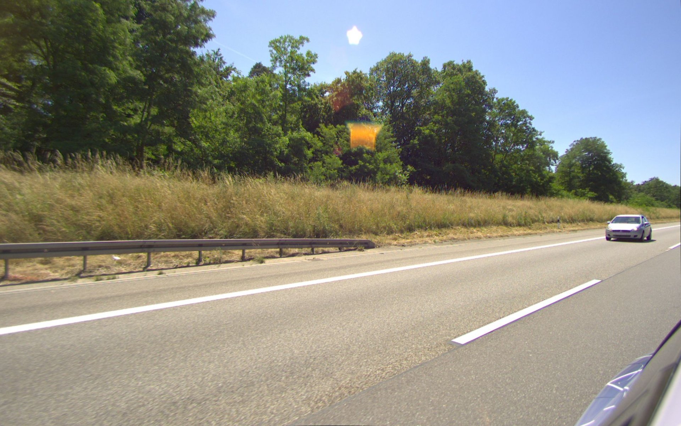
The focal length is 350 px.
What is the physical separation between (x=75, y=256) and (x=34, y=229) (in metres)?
1.30

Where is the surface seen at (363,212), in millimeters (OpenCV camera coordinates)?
(1348, 170, 17016)

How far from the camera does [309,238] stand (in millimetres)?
12239

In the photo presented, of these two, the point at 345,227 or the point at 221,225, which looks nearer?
the point at 221,225

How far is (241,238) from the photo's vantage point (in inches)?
490

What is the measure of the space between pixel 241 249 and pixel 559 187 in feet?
255

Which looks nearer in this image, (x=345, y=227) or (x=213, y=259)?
(x=213, y=259)

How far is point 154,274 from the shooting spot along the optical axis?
8.29m

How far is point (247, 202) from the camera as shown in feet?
44.2

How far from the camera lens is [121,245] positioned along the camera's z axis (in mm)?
8560

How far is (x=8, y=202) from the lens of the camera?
9529 millimetres

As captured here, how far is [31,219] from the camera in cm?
909

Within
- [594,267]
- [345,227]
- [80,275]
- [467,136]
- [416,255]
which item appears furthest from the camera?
[467,136]

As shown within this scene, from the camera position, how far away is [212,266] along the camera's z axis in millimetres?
9378

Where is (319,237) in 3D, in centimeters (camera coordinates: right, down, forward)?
(-69, 114, 1457)

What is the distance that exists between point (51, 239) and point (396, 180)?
29.8 metres

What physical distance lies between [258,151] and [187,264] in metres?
16.0

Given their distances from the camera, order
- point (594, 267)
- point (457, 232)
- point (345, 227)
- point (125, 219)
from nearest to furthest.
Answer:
1. point (594, 267)
2. point (125, 219)
3. point (345, 227)
4. point (457, 232)

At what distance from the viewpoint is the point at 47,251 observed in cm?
757

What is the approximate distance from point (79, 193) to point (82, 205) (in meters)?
1.21

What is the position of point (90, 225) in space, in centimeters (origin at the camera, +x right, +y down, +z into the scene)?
(-682, 45, 977)

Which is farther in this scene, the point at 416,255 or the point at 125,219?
the point at 416,255

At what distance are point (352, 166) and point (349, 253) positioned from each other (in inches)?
747
